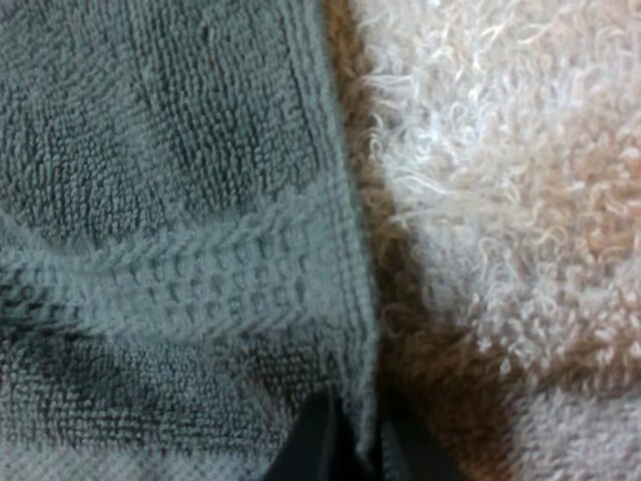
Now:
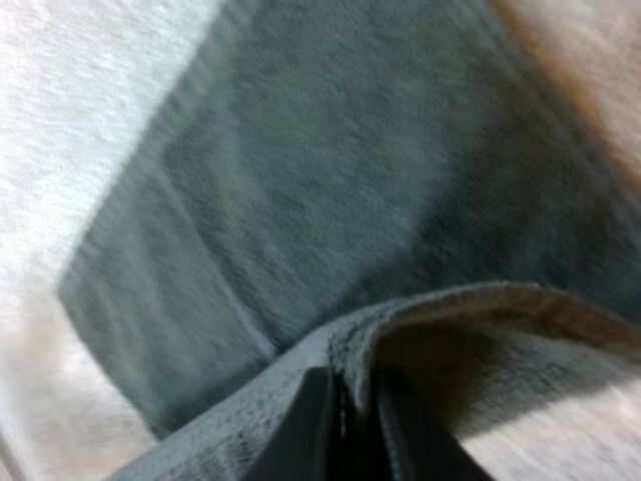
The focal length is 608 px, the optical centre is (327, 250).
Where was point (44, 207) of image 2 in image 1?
out of view
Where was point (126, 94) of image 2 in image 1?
out of view
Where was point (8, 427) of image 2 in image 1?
out of view
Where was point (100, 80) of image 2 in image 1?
out of view
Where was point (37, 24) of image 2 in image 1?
out of view
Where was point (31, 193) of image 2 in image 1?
out of view
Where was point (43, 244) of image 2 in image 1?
out of view
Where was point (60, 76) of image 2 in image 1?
out of view
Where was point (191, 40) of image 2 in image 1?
out of view
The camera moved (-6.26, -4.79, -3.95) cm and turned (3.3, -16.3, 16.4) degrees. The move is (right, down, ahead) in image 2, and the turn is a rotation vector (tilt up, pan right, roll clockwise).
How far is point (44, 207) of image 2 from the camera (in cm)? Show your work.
Match in image 1: out of view, so can't triangulate
Depth by eye ≈ 34.7 cm
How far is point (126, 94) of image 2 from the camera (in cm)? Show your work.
Match in image 1: out of view, so can't triangulate
Depth by eye ≈ 27.0 cm
